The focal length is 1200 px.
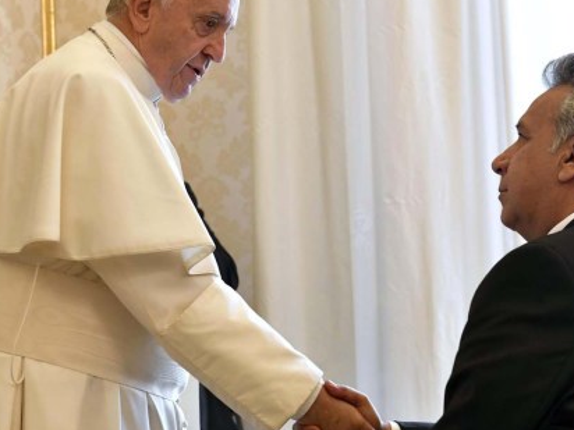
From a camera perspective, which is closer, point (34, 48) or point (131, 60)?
point (131, 60)

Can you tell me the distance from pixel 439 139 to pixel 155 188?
6.54 feet

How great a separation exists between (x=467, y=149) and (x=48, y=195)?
7.15 feet

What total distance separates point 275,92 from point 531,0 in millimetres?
1002

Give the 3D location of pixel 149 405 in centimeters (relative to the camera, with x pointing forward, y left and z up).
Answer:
(266, 30, -42)

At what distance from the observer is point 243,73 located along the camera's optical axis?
499 cm

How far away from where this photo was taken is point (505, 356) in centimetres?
208

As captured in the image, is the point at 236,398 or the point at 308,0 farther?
the point at 308,0

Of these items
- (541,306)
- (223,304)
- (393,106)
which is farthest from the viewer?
(393,106)

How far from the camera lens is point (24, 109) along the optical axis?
2700mm

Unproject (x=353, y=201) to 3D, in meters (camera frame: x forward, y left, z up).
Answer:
(4.47, -0.25, 0.05)

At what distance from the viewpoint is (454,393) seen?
2.16 m

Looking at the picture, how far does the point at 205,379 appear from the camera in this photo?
2.57m

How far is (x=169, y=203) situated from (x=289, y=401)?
0.49 metres

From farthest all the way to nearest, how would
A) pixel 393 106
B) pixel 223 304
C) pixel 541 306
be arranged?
pixel 393 106
pixel 223 304
pixel 541 306

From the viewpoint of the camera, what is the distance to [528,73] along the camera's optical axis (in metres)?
4.30

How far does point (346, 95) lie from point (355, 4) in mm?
346

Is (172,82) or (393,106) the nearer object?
(172,82)

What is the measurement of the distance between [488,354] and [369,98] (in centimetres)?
248

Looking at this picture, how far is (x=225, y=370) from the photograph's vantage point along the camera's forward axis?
101 inches

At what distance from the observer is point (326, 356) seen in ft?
14.6

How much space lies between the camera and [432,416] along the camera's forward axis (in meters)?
4.31

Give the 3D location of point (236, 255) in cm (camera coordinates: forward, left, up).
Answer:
(494, 21, -17)
